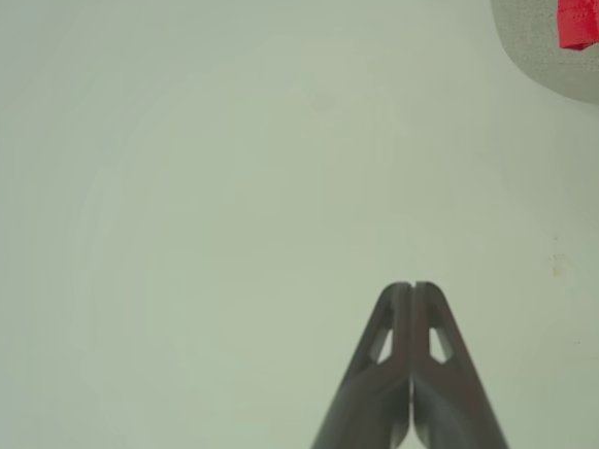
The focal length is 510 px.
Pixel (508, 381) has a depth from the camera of 67.7 centimeters.
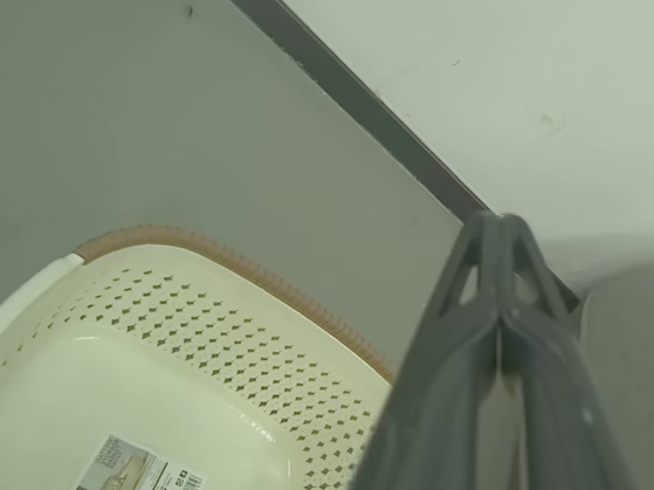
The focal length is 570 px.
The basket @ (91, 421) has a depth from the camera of 49.4 centimeters.
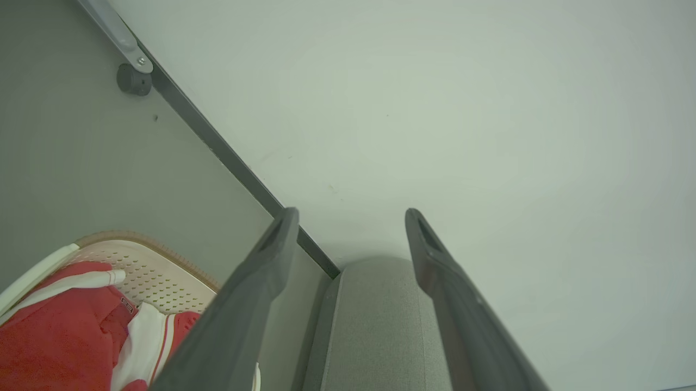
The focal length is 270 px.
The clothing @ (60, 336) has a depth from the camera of 27.3 centimeters.
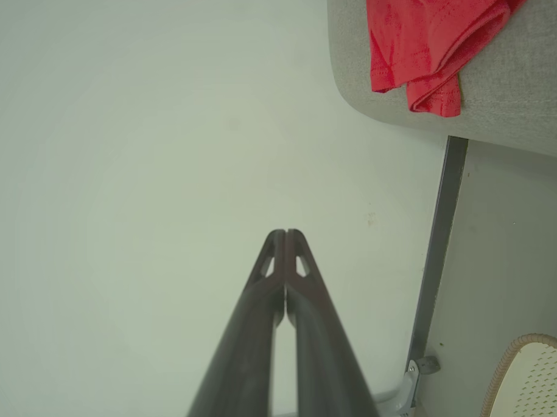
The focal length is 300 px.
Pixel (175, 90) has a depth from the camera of 54.0 centimeters.
